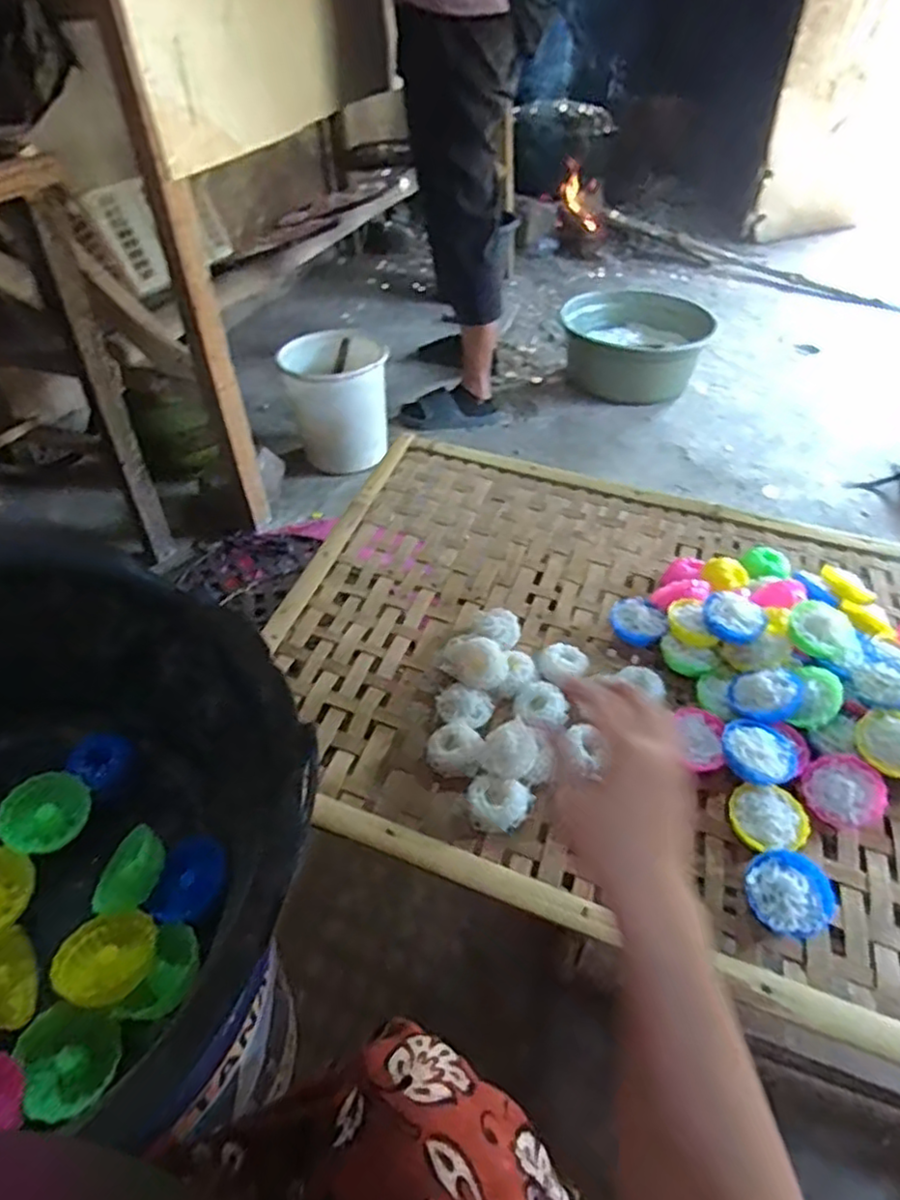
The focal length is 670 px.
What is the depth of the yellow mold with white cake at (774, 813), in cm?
57.3
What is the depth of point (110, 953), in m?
0.432
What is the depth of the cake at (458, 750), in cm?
62.5
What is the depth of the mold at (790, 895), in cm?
52.9
